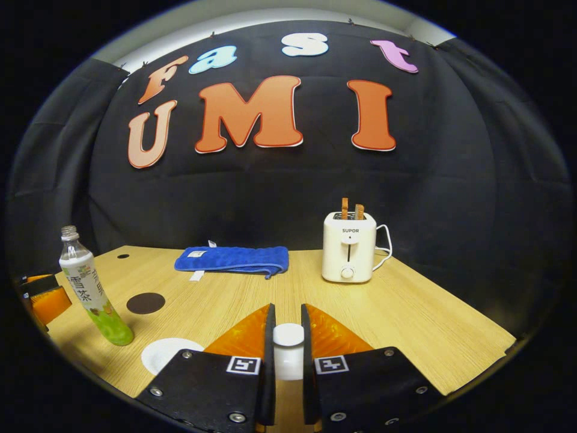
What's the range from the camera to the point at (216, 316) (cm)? Roughly 28.5 cm from the viewpoint.
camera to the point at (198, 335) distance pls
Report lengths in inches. The depth is 8.7 in.
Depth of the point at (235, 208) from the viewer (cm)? 62.5 cm.
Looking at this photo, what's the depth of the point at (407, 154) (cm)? 50.8 cm, roughly.
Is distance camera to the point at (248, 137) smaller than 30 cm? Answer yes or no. no
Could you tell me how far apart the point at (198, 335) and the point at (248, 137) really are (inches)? Estimated: 23.8 in.
